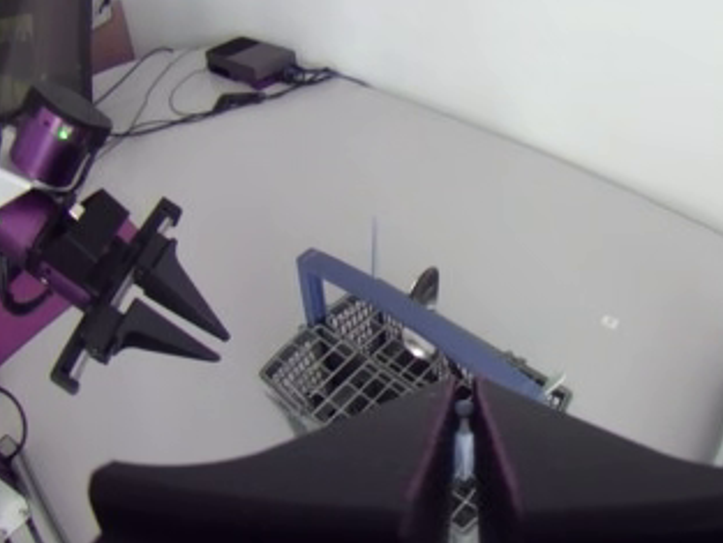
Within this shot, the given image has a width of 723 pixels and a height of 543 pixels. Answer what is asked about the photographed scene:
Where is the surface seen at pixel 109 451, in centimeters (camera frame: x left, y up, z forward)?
(29.7, -20.2, 52.9)

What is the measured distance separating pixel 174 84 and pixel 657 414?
1245 millimetres

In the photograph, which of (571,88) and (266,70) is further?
(266,70)

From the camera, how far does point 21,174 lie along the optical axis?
1.007 feet

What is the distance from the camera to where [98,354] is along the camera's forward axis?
318 millimetres

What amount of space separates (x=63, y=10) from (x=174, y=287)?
0.809 metres

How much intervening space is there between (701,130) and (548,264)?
0.300 meters

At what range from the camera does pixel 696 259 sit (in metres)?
0.621

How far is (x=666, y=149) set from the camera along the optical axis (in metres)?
0.666

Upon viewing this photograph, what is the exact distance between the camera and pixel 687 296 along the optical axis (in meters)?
0.580

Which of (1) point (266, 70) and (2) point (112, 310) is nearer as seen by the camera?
(2) point (112, 310)

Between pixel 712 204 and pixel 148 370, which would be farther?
pixel 712 204

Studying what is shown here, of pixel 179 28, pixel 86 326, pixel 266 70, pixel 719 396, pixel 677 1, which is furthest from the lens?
pixel 179 28

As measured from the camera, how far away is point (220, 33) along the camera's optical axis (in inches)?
56.75

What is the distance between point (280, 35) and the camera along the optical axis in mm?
1222

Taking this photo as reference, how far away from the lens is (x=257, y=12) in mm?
1238

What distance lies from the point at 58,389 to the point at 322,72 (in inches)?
32.95

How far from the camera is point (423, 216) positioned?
0.747 metres

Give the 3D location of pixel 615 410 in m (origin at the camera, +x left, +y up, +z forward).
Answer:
(-0.260, -0.149, 0.490)

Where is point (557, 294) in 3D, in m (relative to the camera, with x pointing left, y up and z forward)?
(-0.240, -0.030, 0.614)

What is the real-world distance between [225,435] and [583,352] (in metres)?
0.405

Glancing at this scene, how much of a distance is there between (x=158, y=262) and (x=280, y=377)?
0.468 feet

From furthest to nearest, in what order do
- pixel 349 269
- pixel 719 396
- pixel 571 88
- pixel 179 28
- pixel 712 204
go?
pixel 179 28, pixel 571 88, pixel 712 204, pixel 719 396, pixel 349 269
